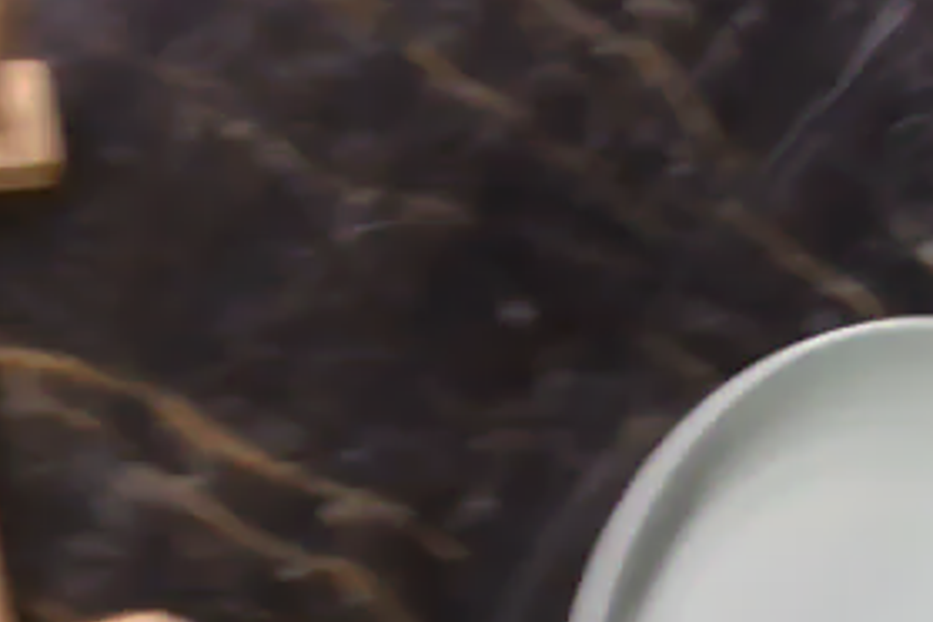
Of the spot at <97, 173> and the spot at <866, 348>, the spot at <866, 348> is higher.
